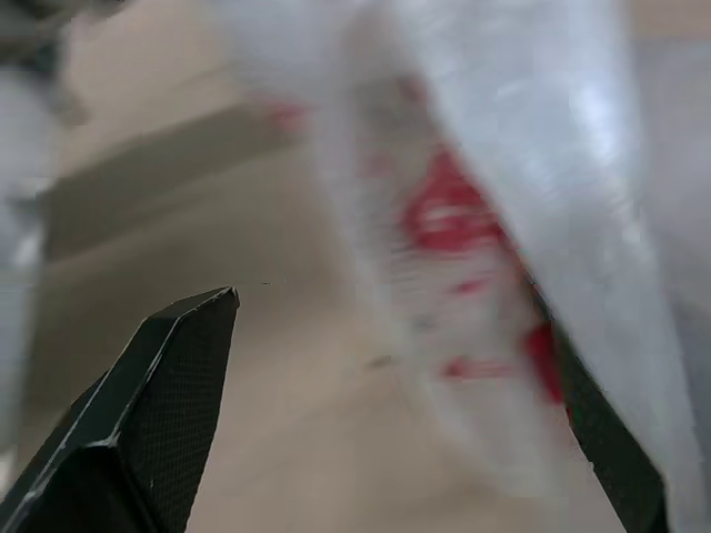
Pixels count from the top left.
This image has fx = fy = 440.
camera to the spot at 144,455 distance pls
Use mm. 59
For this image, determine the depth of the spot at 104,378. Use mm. 63
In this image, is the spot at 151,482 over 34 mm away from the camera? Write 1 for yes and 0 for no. 1
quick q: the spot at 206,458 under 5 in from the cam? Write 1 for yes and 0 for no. 1
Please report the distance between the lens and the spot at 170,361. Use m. 0.067
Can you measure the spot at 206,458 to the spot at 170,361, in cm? 2.2
